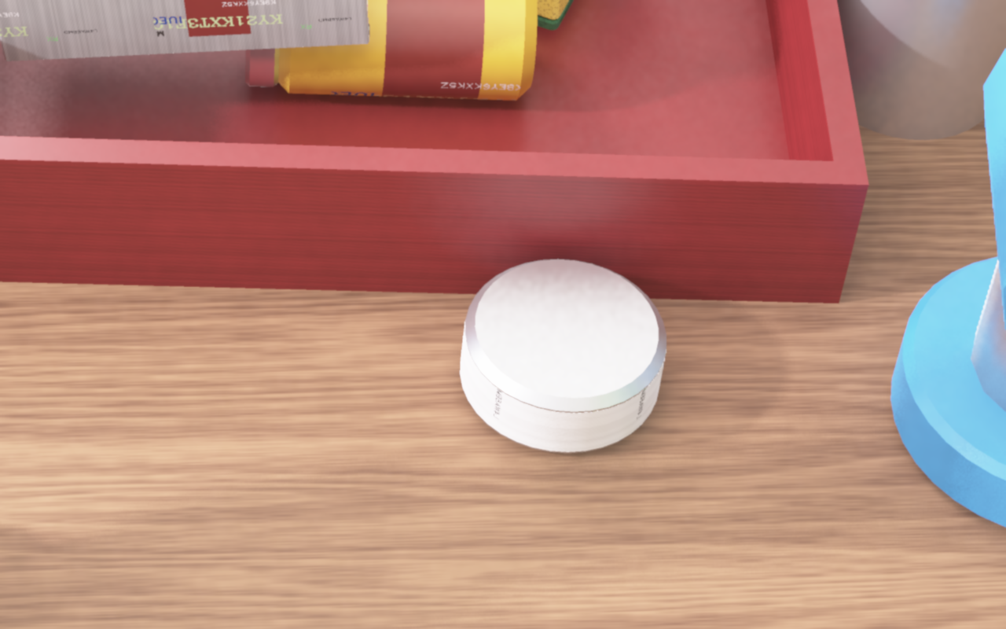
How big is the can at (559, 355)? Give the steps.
Physical size ≈ 8.4 cm
Opposite edges: (463, 337), (661, 375)
Apparent size = √((661 − 463)² + (375 − 337)²) = 202 px
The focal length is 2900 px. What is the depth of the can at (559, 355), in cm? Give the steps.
Depth = focal length × physical size / apparent size = 2900 × 8.4 / 202 = 120.6 cm
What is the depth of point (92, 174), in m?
1.204
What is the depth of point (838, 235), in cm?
124.9
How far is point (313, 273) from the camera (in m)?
1.254
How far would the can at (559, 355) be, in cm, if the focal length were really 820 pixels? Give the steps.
Depth = focal length × physical size / apparent size = 820 × 8.4 / 202 = 34.1 cm
